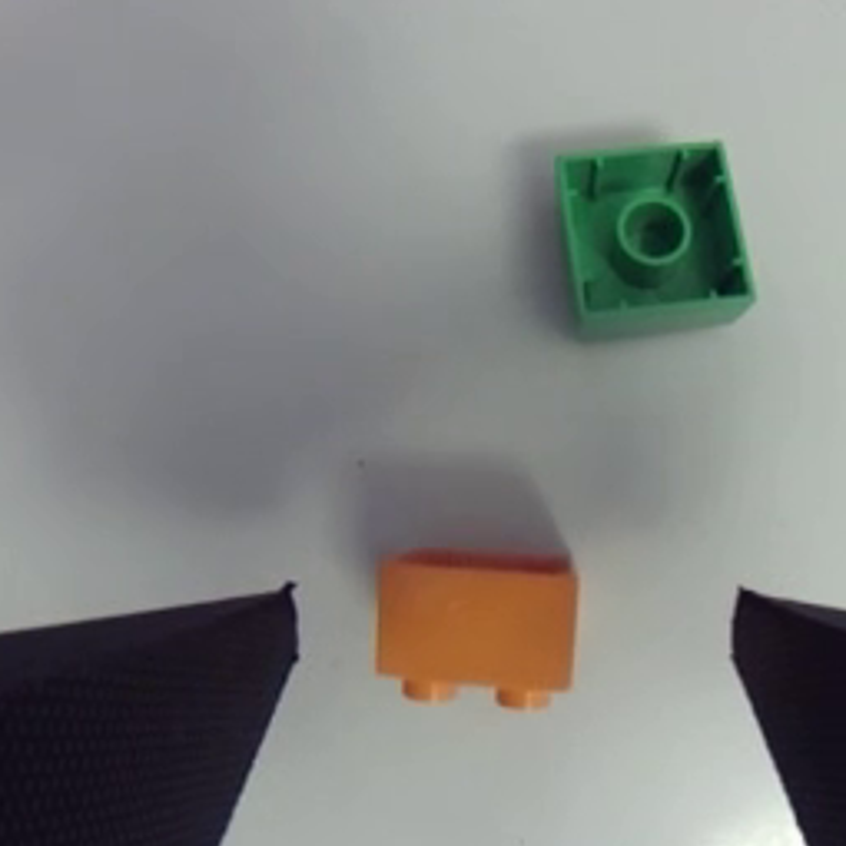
how long is the thing, the orange brick seen at (476, 608)
a: 0.8 inches
b: 1.2 inches
=> b: 1.2 inches
Could you estimate how far the orange brick seen at (476, 608) is from the camera?
a: 2.6 inches
b: 4.6 inches
=> b: 4.6 inches
What width must the gripper clear to close on the orange brick seen at (476, 608)?
a: 1.4 inches
b: 0.8 inches
=> b: 0.8 inches
Tell me how far it is between the orange brick seen at (476, 608) and the green brick seen at (661, 273).
a: 2.6 inches
b: 4.3 inches
=> a: 2.6 inches
Where along the depth axis is the green brick seen at (661, 273), counting from the camera?
a: 5.2 inches
b: 11.3 inches
=> a: 5.2 inches
